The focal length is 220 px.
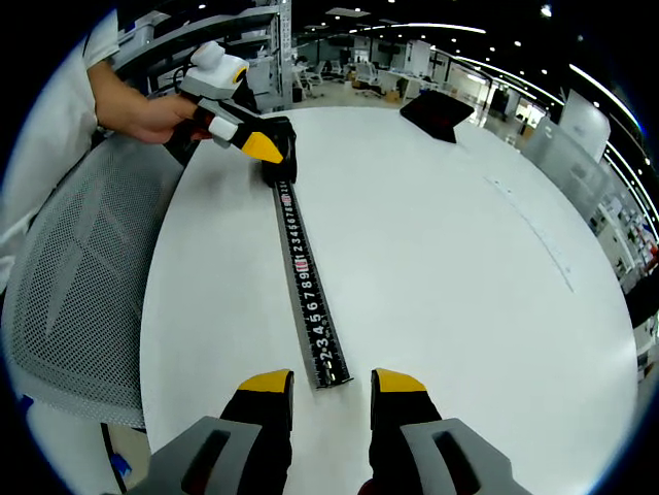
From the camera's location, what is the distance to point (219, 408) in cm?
12.2

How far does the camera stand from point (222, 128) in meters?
0.181

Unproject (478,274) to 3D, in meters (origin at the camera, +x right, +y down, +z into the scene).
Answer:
(0.158, 0.014, 0.198)

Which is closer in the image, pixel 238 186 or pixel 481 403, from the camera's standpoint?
pixel 481 403

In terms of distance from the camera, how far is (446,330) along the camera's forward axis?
16.6 centimetres

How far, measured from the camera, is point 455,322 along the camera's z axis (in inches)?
6.68

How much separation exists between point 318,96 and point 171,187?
158.29 inches

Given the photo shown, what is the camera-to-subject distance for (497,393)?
5.03 inches

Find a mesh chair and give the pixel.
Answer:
(72, 299)

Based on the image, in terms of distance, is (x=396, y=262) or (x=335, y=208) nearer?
(x=396, y=262)

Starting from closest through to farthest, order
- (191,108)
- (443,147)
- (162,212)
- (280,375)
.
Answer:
1. (280,375)
2. (191,108)
3. (162,212)
4. (443,147)

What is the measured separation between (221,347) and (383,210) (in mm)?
218

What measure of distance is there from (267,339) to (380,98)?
4.558 metres

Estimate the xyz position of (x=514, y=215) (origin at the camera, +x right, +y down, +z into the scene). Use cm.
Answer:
(30.5, -7.8, 26.5)

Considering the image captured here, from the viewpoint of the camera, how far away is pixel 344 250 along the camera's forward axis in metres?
0.211

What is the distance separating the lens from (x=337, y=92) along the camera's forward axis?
11.034ft

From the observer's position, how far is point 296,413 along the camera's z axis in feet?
0.420

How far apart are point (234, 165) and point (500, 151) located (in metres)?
0.696
